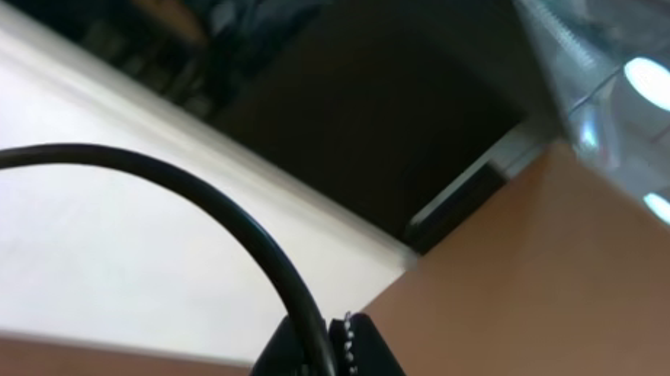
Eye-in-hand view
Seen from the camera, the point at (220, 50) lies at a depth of 60.5cm.
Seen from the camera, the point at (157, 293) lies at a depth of 70.7cm.
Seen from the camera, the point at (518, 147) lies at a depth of 98.2cm.
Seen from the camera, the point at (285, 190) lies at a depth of 69.5cm.
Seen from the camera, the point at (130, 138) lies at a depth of 51.5cm.
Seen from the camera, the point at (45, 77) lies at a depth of 43.3cm.
